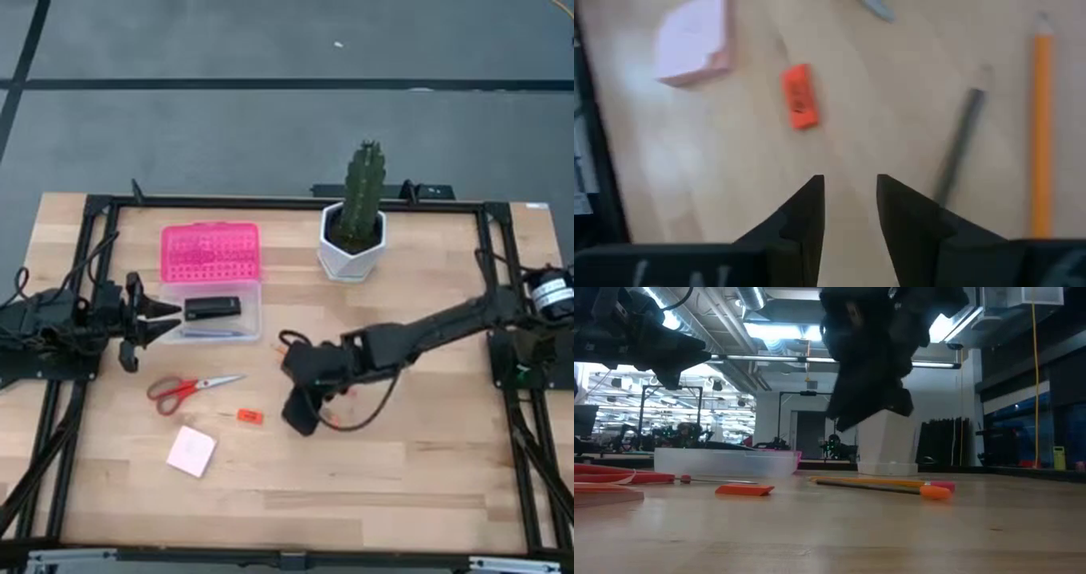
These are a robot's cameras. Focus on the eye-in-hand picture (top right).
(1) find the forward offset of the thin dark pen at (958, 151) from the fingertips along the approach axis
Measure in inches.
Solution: The remaining forward travel before the fingers are even with the thin dark pen at (958, 151) is 2.1in.
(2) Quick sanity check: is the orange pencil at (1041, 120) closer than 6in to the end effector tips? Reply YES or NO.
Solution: YES
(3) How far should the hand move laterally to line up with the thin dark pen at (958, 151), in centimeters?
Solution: Relative to the jaws, the side-to-side position of the thin dark pen at (958, 151) is 6.9cm to the right.
